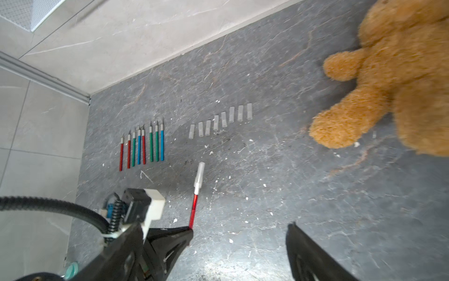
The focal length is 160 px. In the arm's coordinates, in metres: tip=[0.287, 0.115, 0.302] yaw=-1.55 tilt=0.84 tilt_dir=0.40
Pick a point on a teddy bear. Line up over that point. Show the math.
Teddy bear: at (400, 80)
Going straight down, the gripper lands at: (266, 203)
Offset right in the picture ≈ 0.227 m
Offset up in the picture ≈ 0.181 m
Picture right, in the arm's axes = (cos(yaw), sin(yaw)) = (cos(-1.55), sin(-1.55)) = (0.021, -1.000)
Picture up, in the arm's axes = (-sin(yaw), cos(yaw)) = (1.000, 0.021)
Move = offset right × picture right + offset up × picture up = 0.227 × (0.021, -1.000) + 0.181 × (1.000, 0.021) = (0.186, -0.223) m
Goal = tip + move = (0.287, 0.115) + (0.186, -0.223) = (0.473, -0.108) m
Distance to move = √(0.186² + (-0.223)²) = 0.290 m
Lined up before moving (within 0.02 m)? 0.290 ≥ 0.02, so no
